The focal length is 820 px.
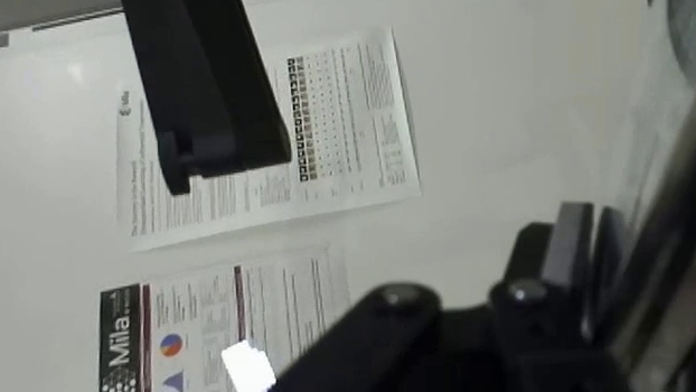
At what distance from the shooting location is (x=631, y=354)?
101 millimetres

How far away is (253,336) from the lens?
2461mm

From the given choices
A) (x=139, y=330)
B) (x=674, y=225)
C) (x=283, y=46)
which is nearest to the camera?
(x=674, y=225)

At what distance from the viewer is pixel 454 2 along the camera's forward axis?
111.85 inches

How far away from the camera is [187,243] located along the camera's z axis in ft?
8.750

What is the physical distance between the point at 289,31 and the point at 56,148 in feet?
2.928

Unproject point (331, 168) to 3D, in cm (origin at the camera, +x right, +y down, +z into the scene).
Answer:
(-4.8, -9.0, 266.3)

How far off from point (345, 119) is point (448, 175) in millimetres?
411

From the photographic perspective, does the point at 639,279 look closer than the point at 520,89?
Yes

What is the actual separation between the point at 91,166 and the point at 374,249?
1.050m

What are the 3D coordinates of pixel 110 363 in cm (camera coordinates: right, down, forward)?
(-69.1, 49.0, 254.3)

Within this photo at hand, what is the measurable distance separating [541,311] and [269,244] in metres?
2.490

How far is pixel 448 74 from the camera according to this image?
2.718 meters

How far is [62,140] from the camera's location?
297.1 centimetres

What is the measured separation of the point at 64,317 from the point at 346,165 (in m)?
0.976

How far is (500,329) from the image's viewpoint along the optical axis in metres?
0.116

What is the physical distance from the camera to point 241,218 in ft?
8.718

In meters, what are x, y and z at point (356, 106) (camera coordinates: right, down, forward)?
(0.031, -0.298, 2.742)

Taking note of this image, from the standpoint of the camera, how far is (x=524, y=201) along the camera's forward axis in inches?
97.13

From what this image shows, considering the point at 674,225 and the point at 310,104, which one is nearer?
the point at 674,225

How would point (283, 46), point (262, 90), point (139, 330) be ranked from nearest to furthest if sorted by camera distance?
1. point (262, 90)
2. point (139, 330)
3. point (283, 46)

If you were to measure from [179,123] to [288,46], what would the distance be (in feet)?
8.091

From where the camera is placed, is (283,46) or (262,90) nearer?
(262,90)
